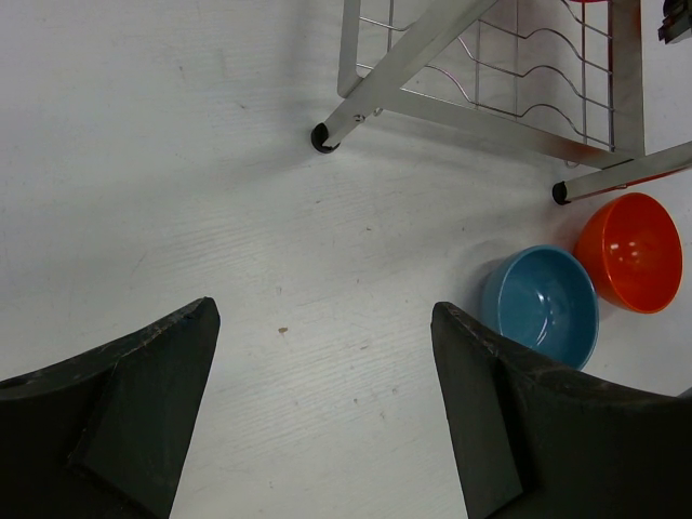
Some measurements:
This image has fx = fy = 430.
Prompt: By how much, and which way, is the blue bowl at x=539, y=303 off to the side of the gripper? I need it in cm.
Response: right 19.3 cm

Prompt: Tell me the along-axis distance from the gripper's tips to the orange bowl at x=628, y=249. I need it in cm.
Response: 20.0 cm

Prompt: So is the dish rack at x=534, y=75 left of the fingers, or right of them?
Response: right

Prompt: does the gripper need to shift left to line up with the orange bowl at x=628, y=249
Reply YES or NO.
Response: NO

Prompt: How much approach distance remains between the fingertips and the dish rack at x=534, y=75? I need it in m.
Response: 0.344 m

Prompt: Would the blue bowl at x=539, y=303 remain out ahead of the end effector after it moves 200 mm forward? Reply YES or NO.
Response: NO

